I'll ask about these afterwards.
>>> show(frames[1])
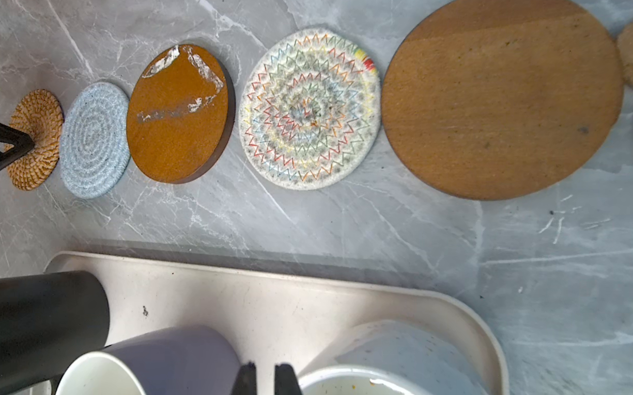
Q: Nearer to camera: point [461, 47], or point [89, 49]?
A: point [461, 47]
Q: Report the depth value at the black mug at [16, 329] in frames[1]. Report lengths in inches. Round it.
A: approximately 9 inches
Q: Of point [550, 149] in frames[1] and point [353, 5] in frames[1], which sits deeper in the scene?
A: point [353, 5] in frames[1]
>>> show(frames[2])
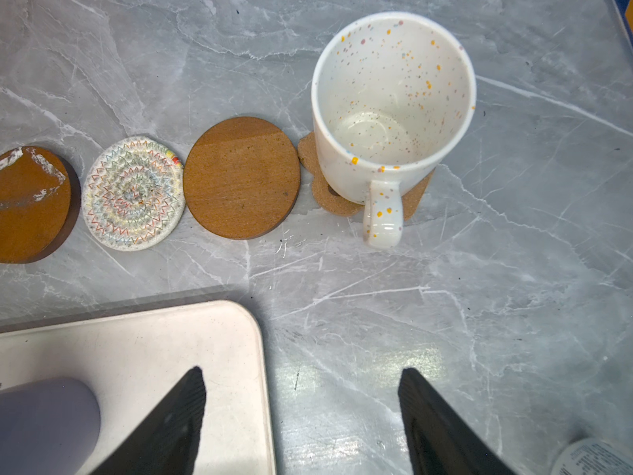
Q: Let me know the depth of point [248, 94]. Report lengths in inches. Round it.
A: approximately 10 inches
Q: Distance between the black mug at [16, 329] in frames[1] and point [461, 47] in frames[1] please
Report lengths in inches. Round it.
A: approximately 13 inches
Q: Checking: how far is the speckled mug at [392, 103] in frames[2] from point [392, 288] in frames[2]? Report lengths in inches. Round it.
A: approximately 6 inches
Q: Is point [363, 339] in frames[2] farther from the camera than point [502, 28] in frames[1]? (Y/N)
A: Y
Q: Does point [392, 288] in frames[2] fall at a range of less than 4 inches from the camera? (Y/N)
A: N
